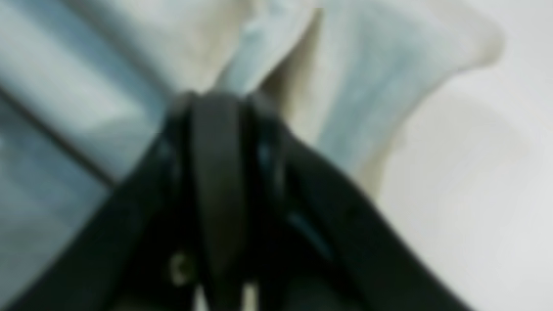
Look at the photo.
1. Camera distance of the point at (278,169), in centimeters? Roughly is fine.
10 cm.
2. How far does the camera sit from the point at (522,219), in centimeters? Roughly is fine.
17 cm.
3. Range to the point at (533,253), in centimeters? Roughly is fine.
17 cm.
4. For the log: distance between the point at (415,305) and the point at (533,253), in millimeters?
120 mm.
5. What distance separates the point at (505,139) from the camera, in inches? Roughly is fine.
7 in.
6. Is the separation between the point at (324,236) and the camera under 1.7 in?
No.
